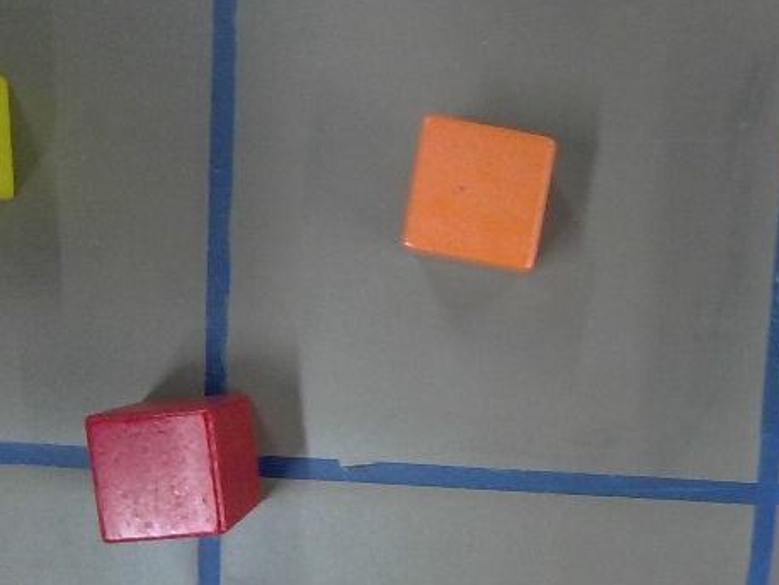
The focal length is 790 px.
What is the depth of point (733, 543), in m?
0.356
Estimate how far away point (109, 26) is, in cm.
32.6
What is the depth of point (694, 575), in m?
0.358
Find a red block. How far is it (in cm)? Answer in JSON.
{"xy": [174, 461], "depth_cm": 29.9}
